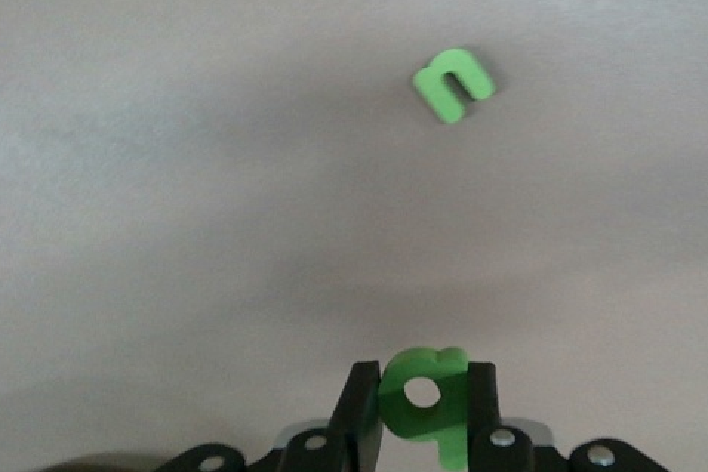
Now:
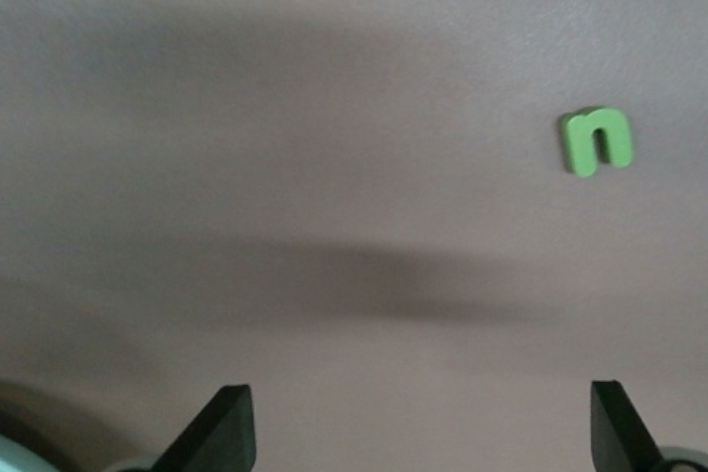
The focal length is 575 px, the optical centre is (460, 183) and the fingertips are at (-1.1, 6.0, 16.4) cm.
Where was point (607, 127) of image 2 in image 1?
[451, 67]
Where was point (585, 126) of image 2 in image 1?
[433, 75]
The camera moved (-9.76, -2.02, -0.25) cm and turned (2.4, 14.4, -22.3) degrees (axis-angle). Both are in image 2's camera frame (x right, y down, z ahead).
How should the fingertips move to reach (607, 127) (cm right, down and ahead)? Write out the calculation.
In image 1: (451, 67)
Lens distortion: small
Without the rotation = (451, 67) rotated by (-2.4, -14.4, 22.3) degrees = (349, 66)
Shift in x = 349 - 607 = -258 px
Pixels from centre = 349 - 460 = -111 px
Depth = (focal length * move right - pixels from centre * move ahead) / shift = (575 * (-9.76) - (-111) * (-0.25)) / (-258) = (-5612 - 27.75) / (-258) = -5639.75 / (-258) = 21.9 cm
Right of the camera = (x - centre x) * depth / focal length = (607 - 460) * 21.9 / 575 = 5.6 cm
Down from the camera = (y - centre y) * depth / focal length = (127 - 183) * 21.9 / 575 = -2.1 cm
Offset = (right, down, depth) - fingertips = (5.6, -2.1, 21.9) - (-1.1, 6.0, 16.4) = (6.7, -8.1, 5.5) cm
Would closing now pinch that exact spot? no
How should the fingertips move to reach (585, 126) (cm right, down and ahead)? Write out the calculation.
In image 1: (433, 75)
Lens distortion: small
Without the rotation = (433, 75) rotated by (-2.4, -14.4, 22.3) degrees = (328, 65)
Shift in x = 328 - 585 = -257 px
Pixels from centre = 328 - 460 = -132 px
Depth = (focal length * move right - pixels from centre * move ahead) / shift = (575 * (-9.76) - (-132) * (-0.25)) / (-257) = (-5612 - 33) / (-257) = -5645 / (-257) = 22.0 cm
Right of the camera = (x - centre x) * depth / focal length = (585 - 460) * 22.0 / 575 = 4.8 cm
Down from the camera = (y - centre y) * depth / focal length = (126 - 183) * 22.0 / 575 = -2.2 cm
Offset = (right, down, depth) - fingertips = (4.8, -2.2, 22.0) - (-1.1, 6.0, 16.4) = (5.9, -8.2, 5.6) cm
Would closing now pinch that exact spot? no
